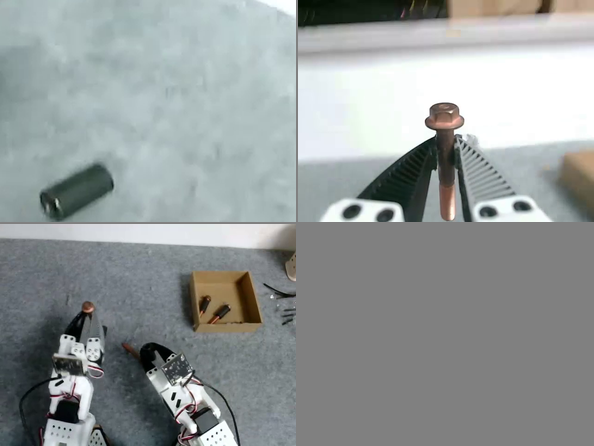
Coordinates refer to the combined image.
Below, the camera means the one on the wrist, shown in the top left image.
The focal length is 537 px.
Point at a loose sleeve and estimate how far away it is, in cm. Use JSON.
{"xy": [76, 191], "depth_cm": 26.2}
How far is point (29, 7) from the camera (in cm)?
42.5
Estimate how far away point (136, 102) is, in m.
0.349
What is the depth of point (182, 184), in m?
0.296
